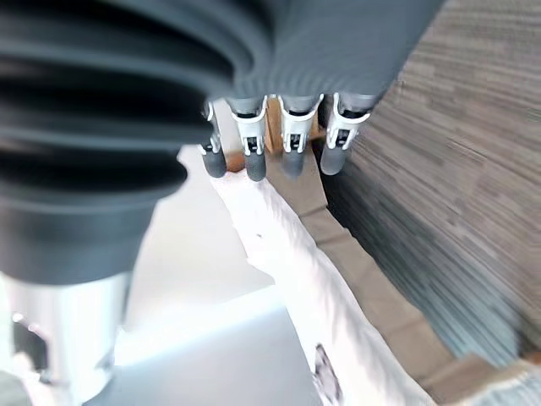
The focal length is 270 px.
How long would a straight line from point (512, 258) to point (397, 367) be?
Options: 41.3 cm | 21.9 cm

41.3 cm

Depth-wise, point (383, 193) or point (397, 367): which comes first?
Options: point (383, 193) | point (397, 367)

point (397, 367)

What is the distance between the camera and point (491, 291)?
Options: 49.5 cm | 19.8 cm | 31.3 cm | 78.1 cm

78.1 cm

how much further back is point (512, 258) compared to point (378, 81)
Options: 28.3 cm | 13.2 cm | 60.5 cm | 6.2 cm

60.5 cm

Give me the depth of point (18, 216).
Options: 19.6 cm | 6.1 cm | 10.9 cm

6.1 cm

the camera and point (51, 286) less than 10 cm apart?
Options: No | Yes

Yes

